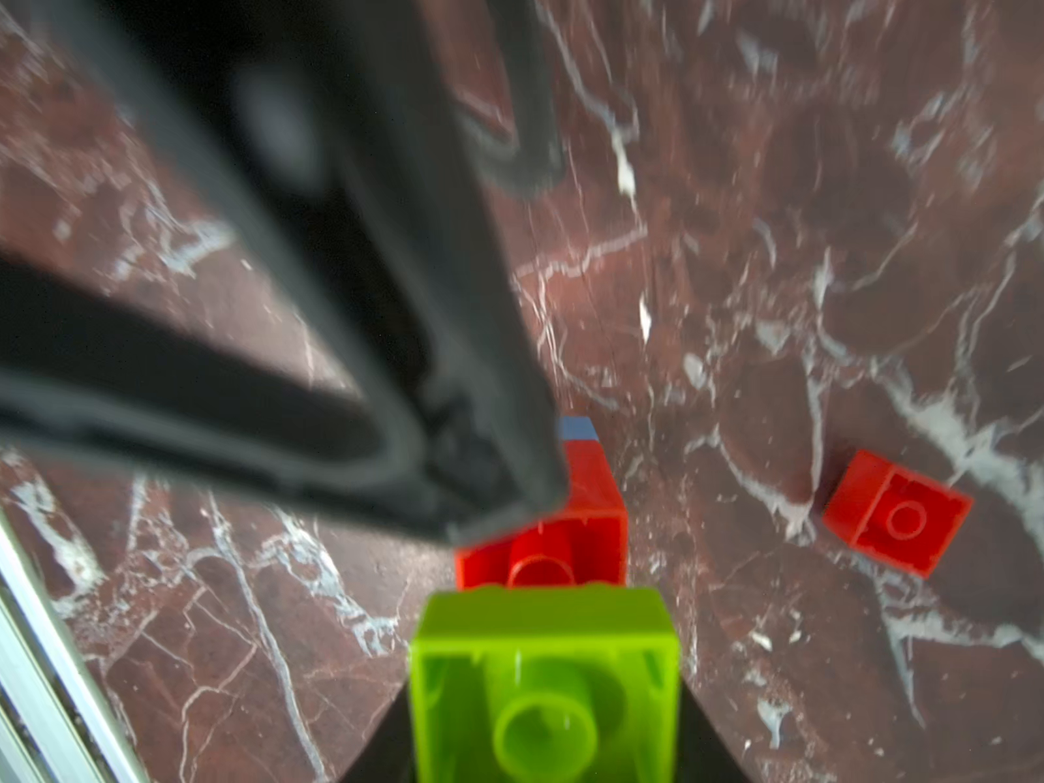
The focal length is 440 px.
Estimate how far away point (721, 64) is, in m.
0.156
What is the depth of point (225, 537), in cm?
19.6
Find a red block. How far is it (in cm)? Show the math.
Location: (894, 515)
Endpoints: (874, 557), (915, 473)
Size in the image = sqrt((915 - 874)^2 + (557 - 473)^2) = 93 px
Actual size: about 3.2 cm
Depth = focal length * actual size / size in the image = 440 * 3.2 / 93 = 15.1 cm
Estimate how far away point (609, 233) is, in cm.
16.8
